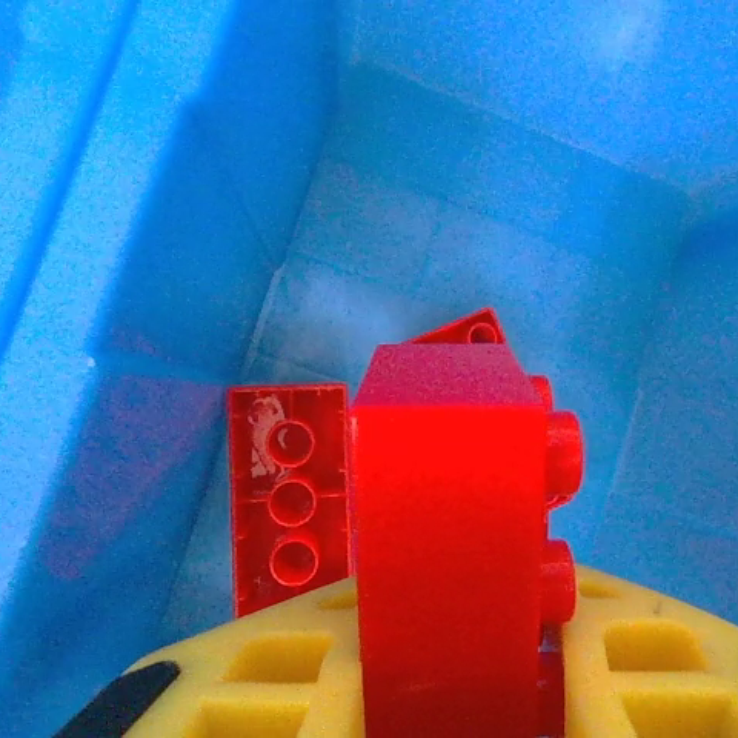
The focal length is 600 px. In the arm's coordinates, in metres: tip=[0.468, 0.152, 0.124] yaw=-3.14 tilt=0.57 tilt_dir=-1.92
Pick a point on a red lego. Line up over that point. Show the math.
Red lego: at (449, 537)
Going straight down, the gripper lands at: (465, 597)
Offset right in the picture ≈ -0.009 m
Offset up in the picture ≈ 0.015 m
Picture right, in the arm's axes = (cos(yaw), sin(yaw)) = (cos(-3.14), sin(-3.14)) = (-1.000, -0.002)
Picture up, in the arm's axes = (-sin(yaw), cos(yaw)) = (0.002, -1.000)
Move = offset right × picture right + offset up × picture up = -0.009 × (-1.000, -0.002) + 0.015 × (0.002, -1.000) = (0.009, -0.015) m
Goal = tip + move = (0.468, 0.152) + (0.009, -0.015) = (0.477, 0.137) m
Distance to move = √(0.009² + (-0.015)²) = 0.017 m
Already lined up (within 0.02 m)? 0.017 < 0.02, so yes
